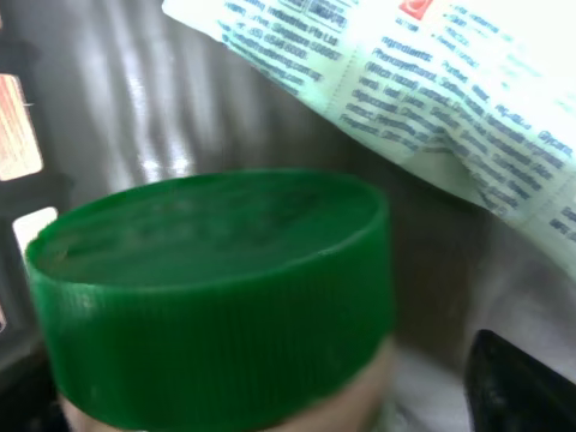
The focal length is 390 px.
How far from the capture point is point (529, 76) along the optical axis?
68 mm

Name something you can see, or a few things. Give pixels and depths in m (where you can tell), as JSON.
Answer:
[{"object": "ribbed green lid", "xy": [214, 282]}, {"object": "pale printed packet", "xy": [453, 96], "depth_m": 0.073}]

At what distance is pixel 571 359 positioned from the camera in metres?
0.103

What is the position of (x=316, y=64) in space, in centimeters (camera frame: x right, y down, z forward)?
(0.5, -2.9, 7.4)

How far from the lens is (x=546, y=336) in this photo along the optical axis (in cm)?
10.2

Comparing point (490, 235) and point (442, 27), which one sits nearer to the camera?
point (442, 27)

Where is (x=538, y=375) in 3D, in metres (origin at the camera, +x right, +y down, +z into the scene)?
(0.045, 0.029, 0.074)

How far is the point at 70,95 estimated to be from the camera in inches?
4.09

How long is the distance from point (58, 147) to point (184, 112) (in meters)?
0.037

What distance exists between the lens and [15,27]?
0.093m

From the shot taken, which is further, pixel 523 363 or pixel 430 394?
pixel 430 394

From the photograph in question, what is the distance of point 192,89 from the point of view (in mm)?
103

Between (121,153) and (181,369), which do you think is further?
(121,153)

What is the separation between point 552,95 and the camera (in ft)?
0.226

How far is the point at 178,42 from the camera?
10.0 centimetres

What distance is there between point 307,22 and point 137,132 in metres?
0.063

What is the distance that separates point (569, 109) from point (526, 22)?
1.7 centimetres

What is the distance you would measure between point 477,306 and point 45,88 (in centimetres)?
12.8
